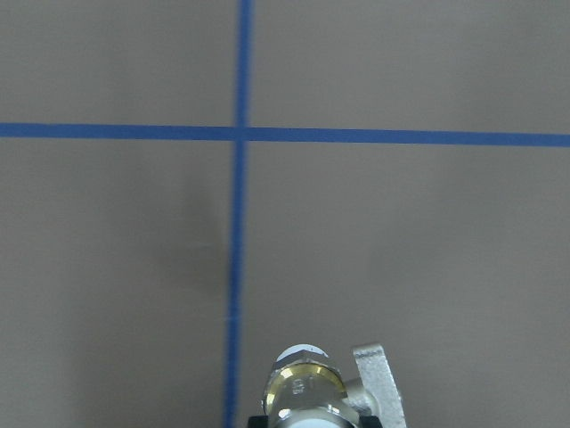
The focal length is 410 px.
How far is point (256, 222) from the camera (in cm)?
31.0
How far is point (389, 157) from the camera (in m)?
0.317
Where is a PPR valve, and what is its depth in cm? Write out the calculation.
Location: (307, 394)
Edges: (266, 386), (394, 386)
Span in the image = 394 - 266 = 128 px
True span ~ 5.9 cm
Depth = focal length * true span / span in the image = 410 * 5.9 / 128 = 18.9 cm
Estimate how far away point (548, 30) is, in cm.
32.3
